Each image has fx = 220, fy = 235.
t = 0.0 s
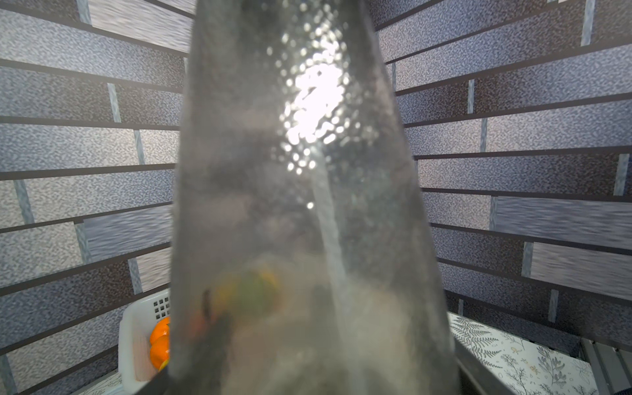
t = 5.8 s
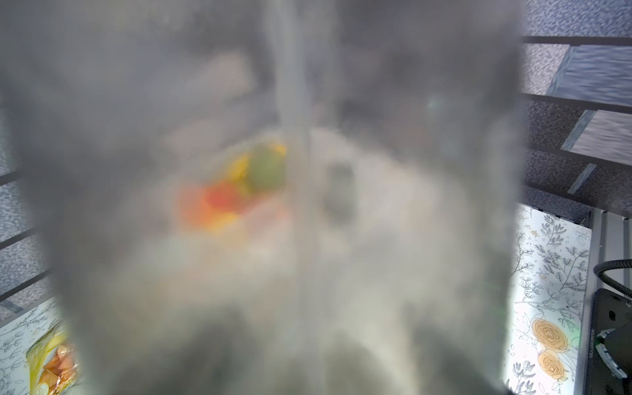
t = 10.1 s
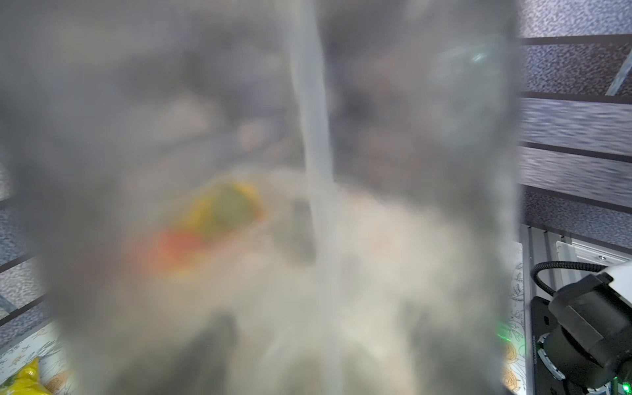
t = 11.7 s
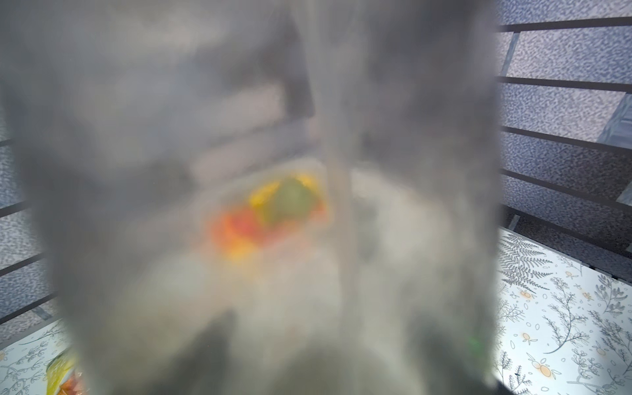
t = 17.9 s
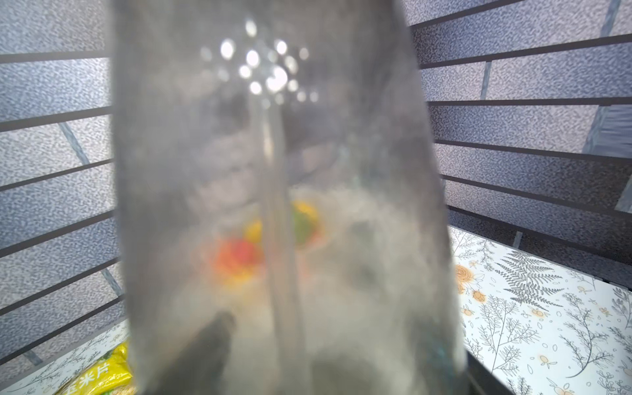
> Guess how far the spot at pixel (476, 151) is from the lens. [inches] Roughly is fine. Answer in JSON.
{"result_in": 21}
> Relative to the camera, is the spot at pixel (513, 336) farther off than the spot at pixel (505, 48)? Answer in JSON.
{"result": false}
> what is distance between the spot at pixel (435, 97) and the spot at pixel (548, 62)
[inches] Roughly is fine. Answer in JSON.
{"result_in": 8}
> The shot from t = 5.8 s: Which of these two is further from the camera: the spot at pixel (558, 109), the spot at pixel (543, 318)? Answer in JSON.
{"result": "spot at pixel (558, 109)"}
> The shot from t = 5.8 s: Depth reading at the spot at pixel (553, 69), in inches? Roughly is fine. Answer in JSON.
{"result_in": 16}
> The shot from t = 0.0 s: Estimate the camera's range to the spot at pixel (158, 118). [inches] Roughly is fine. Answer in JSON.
{"result_in": 20}
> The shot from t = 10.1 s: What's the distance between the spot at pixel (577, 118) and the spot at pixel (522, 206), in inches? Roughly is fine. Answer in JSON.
{"result_in": 8}
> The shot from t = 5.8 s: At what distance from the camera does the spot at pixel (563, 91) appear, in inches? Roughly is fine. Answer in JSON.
{"result_in": 16}
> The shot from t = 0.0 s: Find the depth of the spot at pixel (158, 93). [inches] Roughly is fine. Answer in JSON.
{"result_in": 20}
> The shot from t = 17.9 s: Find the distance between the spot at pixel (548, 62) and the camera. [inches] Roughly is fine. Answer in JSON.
{"result_in": 16}
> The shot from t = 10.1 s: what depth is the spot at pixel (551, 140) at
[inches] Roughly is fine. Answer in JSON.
{"result_in": 18}
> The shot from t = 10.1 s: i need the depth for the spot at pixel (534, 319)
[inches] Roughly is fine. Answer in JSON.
{"result_in": 14}
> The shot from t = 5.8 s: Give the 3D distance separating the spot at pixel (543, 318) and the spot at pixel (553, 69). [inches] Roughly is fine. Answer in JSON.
{"result_in": 16}
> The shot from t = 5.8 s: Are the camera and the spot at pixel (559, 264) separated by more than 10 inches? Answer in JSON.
{"result": true}
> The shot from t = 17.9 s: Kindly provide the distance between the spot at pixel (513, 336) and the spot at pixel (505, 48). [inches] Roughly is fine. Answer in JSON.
{"result_in": 19}
